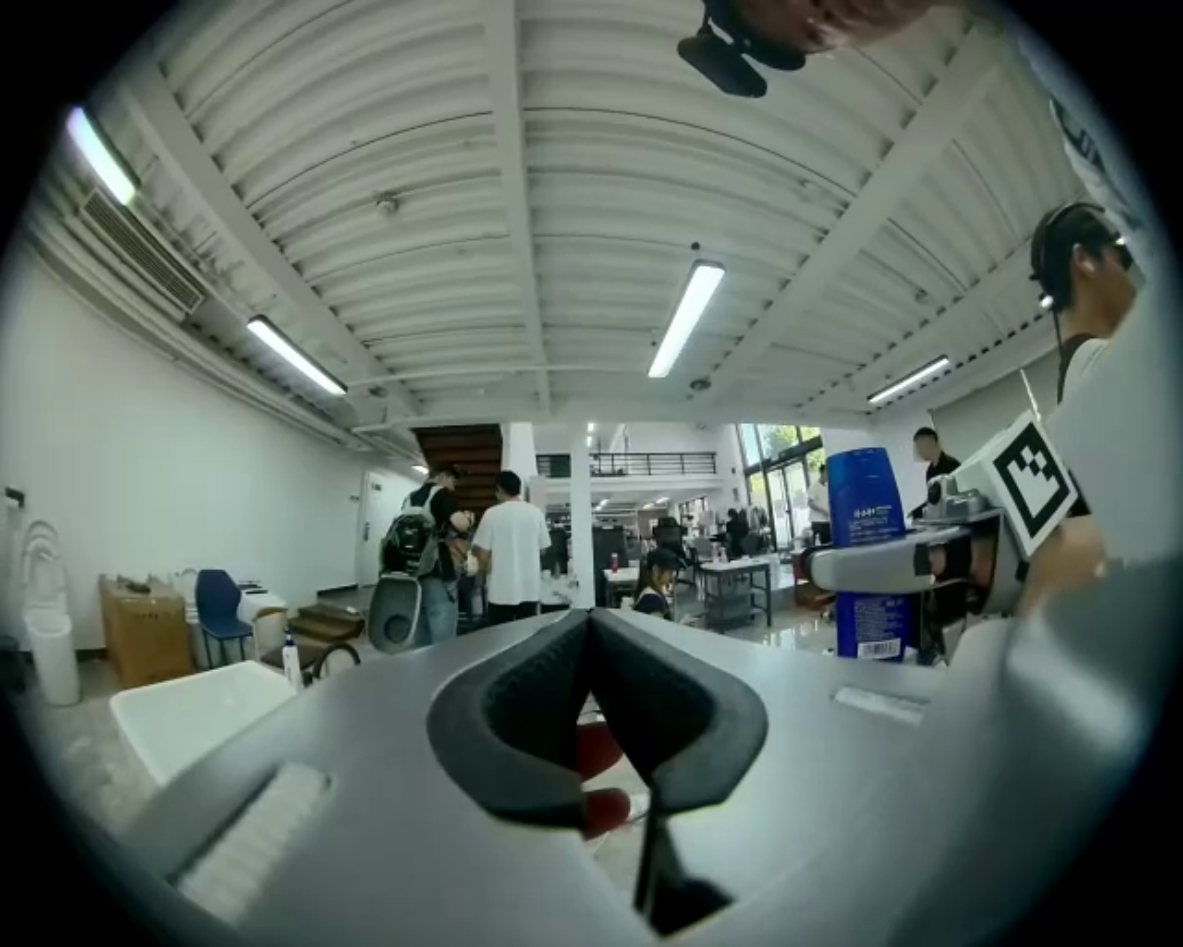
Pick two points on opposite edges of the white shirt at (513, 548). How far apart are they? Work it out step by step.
Physical size ≈ 67.9 cm
Edges: (502, 503), (527, 600)
Size in the image = sqrt((527 - 502)^2 + (600 - 503)^2) = 100 px
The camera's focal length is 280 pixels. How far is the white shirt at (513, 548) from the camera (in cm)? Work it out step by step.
Depth = focal length * physical size / size in the image = 280 * 67.9 / 100 = 190.1 cm
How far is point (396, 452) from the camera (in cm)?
391.7
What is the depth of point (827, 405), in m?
3.335
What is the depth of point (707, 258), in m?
1.512
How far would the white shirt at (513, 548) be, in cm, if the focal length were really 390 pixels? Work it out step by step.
Depth = focal length * physical size / size in the image = 390 * 67.9 / 100 = 264.8 cm
